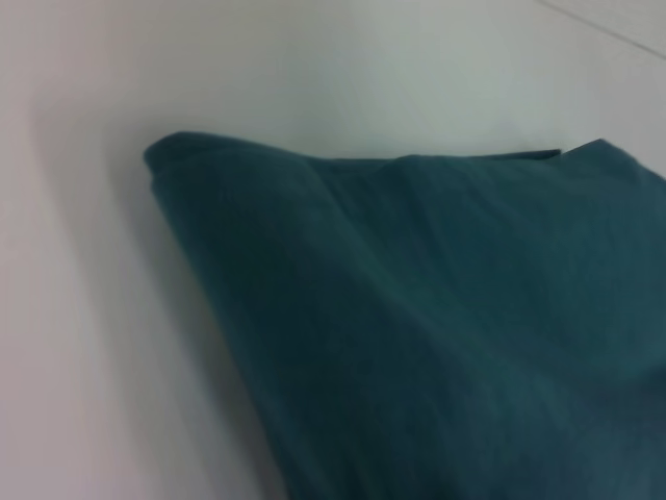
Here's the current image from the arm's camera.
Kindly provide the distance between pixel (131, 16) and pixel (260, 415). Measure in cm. ~14.0 cm
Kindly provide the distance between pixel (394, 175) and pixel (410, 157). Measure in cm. ~1.4 cm
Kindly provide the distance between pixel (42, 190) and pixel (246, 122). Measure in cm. ~7.9 cm
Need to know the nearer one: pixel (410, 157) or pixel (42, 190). pixel (42, 190)
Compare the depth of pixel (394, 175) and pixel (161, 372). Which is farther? pixel (394, 175)
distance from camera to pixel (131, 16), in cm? ~21.6 cm
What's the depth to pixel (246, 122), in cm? ~23.4 cm
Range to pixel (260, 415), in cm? ~20.1 cm
